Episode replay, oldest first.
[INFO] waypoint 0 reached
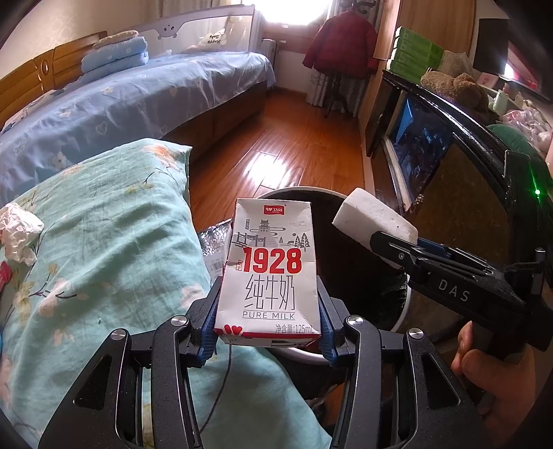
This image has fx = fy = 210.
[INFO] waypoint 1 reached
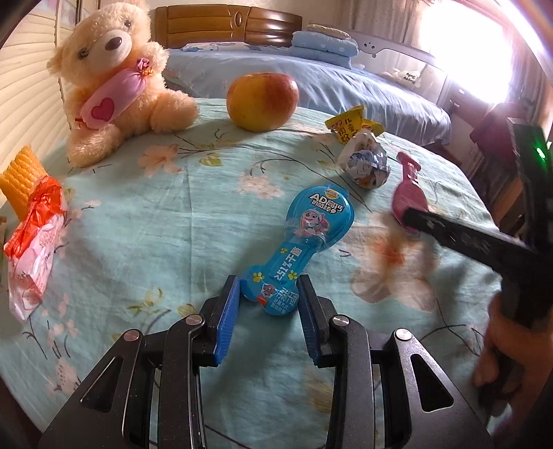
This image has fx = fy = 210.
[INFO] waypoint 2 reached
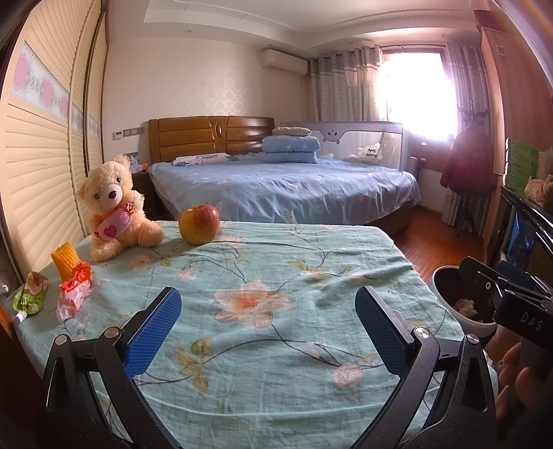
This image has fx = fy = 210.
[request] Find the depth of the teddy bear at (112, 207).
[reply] roughly 0.348 m
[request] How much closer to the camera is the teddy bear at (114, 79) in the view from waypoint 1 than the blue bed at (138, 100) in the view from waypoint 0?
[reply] 0.319 m
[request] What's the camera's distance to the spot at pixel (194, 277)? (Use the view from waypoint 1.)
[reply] roughly 0.122 m
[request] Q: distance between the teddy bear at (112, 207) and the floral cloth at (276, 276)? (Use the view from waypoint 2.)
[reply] roughly 0.347 m
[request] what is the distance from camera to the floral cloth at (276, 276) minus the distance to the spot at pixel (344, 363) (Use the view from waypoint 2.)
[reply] roughly 0.158 m
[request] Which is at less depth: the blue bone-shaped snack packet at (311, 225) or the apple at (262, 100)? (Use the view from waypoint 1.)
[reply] the blue bone-shaped snack packet
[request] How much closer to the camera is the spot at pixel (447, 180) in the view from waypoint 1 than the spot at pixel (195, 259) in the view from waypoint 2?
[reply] 0.127 m
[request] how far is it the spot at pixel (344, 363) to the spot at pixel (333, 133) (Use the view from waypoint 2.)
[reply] roughly 2.427 m
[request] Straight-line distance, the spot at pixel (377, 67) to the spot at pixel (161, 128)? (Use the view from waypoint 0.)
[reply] roughly 1.595 m
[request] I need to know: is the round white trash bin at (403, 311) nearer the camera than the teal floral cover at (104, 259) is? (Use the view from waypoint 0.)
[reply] no
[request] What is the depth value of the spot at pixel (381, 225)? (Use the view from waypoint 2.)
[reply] roughly 1.207 m
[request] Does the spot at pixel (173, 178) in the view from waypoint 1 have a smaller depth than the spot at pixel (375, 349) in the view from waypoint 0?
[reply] no
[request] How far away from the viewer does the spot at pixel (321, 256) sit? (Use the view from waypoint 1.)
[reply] roughly 0.145 m
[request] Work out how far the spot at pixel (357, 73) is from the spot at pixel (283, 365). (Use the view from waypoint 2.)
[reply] roughly 3.318 m
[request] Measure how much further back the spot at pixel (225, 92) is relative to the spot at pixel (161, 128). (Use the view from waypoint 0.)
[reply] roughly 0.293 m
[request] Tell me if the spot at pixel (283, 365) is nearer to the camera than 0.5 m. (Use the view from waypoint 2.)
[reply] yes
